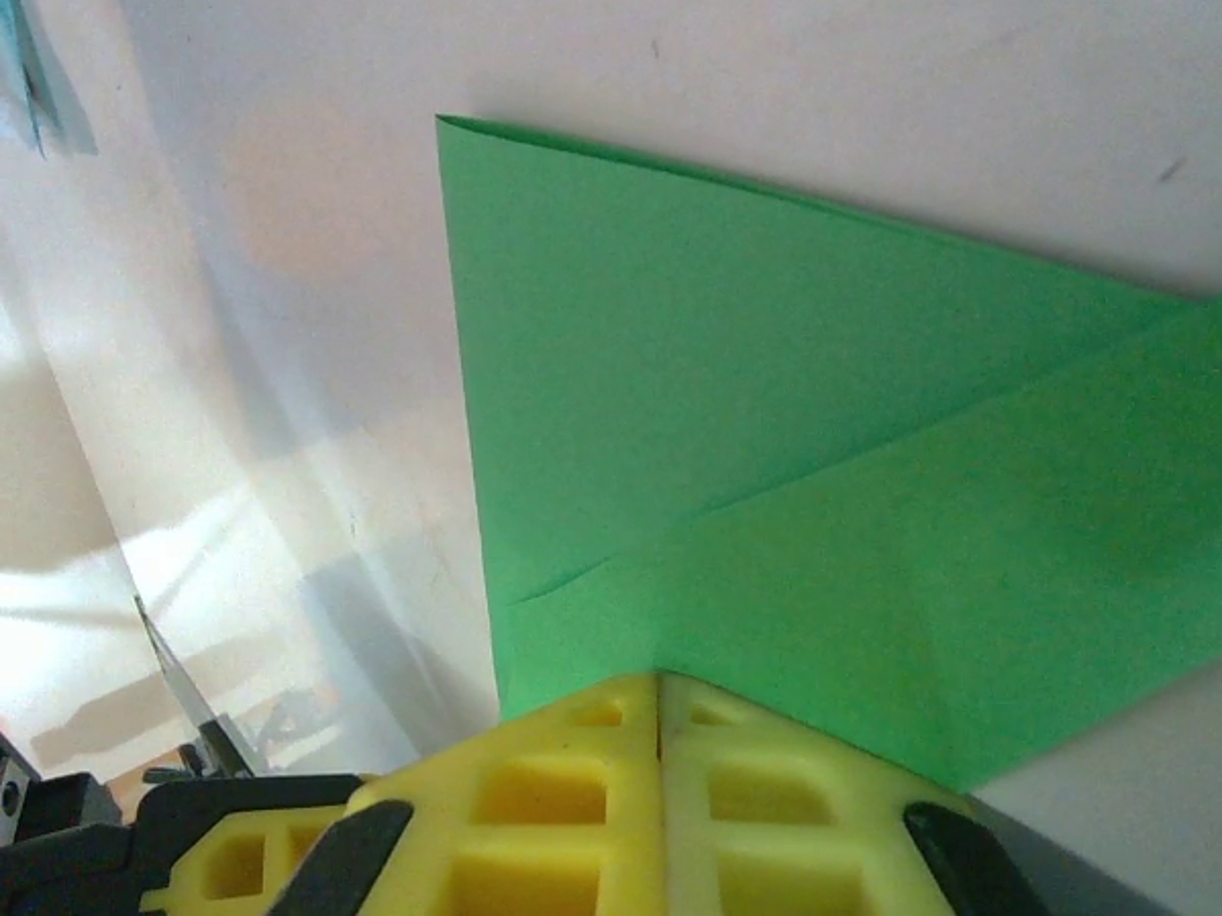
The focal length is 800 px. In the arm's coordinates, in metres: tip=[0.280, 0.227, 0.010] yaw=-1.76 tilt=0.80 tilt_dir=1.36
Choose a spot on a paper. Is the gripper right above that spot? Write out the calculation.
Paper: at (1067, 519)
Going straight down, the gripper lands at: (672, 704)
Gap right in the image ≈ 0.036 m
Gap up in the image ≈ 0.044 m
Image right, in the arm's axes = (cos(yaw), sin(yaw)) = (cos(-1.76), sin(-1.76)) = (-0.188, -0.982)
Image up, in the arm's axes = (-sin(yaw), cos(yaw)) = (0.982, -0.188)
Move = gap right * image right + gap up * image up = 0.036 * (-0.188, -0.982) + 0.044 * (0.982, -0.188) = (0.036, -0.044) m
Target = tip + move = (0.280, 0.227) + (0.036, -0.044) = (0.316, 0.183) m
Distance to move = sqrt(0.036^2 + (-0.044)^2) = 0.057 m
Lined up (within 0.02 m)? 0.057 >= 0.02, so no
